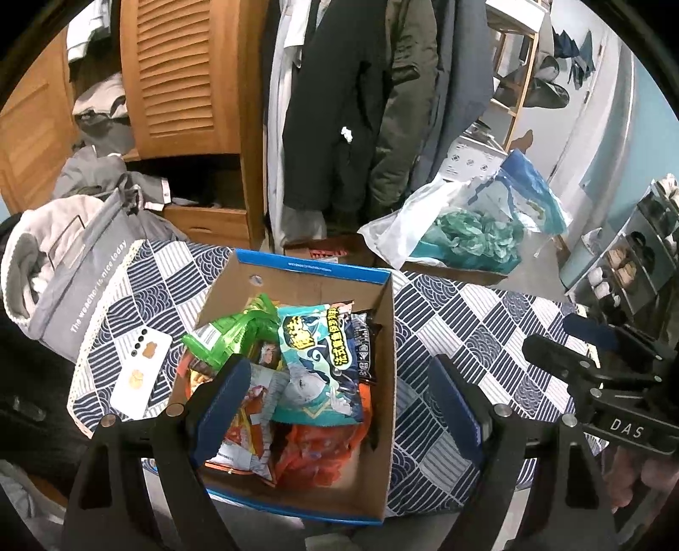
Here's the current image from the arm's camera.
<question>Say the depth of pixel 256,414. Write numbers in words.</question>
<answer>twenty-one centimetres</answer>
<question>Tell me if pixel 216,361 is nearer to the camera than 40 centimetres.</question>
<answer>yes</answer>
<question>If you stretched a string from pixel 446,257 straight to pixel 516,378, how long would it be? Write numbers in words.</question>
<answer>thirty-one centimetres</answer>
<question>How far apart, point to point, are pixel 216,361 and pixel 256,414? Write numbers in words.</question>
<answer>seven centimetres</answer>
